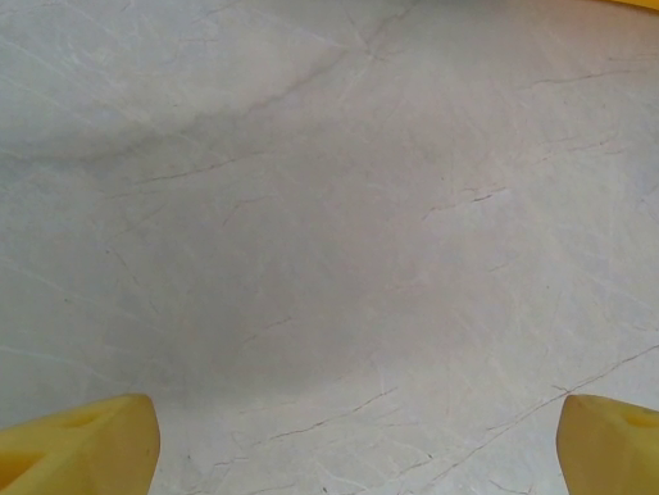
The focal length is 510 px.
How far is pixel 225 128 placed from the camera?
172mm

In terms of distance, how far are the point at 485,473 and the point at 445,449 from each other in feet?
0.057

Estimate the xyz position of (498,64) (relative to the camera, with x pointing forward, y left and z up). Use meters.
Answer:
(0.206, -0.071, 0.077)

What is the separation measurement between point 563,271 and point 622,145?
69mm

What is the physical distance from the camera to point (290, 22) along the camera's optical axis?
0.185m

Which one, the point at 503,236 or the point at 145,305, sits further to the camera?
the point at 503,236

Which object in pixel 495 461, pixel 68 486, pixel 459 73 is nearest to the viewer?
pixel 68 486

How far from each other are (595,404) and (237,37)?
0.525 feet

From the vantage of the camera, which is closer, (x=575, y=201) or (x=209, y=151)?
(x=209, y=151)

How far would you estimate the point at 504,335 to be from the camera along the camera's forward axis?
0.184 meters

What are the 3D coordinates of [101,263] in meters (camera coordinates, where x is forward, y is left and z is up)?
(0.155, 0.069, -0.005)

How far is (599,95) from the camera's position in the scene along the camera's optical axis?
0.713 ft

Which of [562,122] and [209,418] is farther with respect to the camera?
[562,122]

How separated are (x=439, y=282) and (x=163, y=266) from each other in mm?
94

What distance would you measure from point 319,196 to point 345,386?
0.065 meters

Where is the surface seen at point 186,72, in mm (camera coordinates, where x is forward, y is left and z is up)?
(172, 49, 60)

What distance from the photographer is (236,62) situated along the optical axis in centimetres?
17.7

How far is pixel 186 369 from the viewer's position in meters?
0.156

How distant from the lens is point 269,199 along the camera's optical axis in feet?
0.563

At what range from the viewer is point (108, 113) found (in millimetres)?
163

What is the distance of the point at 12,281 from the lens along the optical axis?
5.84 inches

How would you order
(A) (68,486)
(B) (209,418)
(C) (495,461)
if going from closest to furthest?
(A) (68,486), (B) (209,418), (C) (495,461)

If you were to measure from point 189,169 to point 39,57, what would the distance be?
0.058 m
